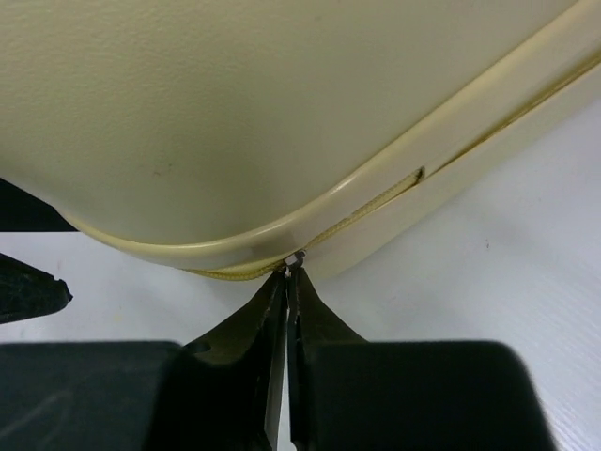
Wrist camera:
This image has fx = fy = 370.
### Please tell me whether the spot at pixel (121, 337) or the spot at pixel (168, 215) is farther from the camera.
the spot at pixel (121, 337)

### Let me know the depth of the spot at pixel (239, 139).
approx. 0.081 meters

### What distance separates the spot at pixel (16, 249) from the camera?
approx. 0.312 meters

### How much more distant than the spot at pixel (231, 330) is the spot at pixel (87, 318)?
approx. 0.184 meters

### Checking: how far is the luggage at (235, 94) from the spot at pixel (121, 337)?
approx. 0.237 meters

